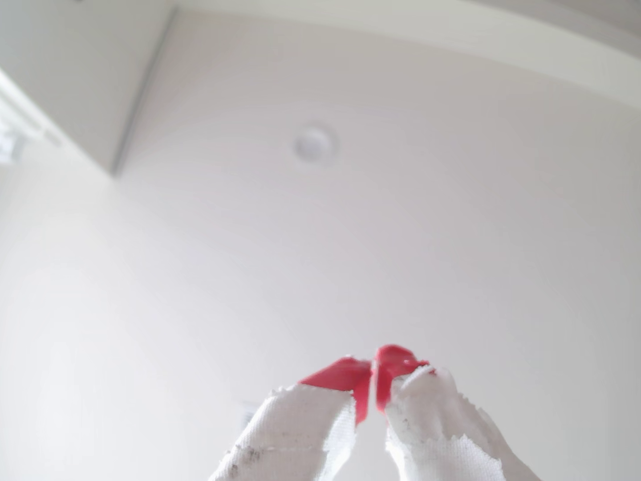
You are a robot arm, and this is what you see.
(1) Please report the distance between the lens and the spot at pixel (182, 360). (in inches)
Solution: 39.5
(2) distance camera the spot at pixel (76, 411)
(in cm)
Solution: 102.3
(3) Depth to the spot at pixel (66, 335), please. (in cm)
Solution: 102.6
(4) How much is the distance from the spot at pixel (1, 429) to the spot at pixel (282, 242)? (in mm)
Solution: 848
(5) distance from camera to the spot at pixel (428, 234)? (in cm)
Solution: 96.7
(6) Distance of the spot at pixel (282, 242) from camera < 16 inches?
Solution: No
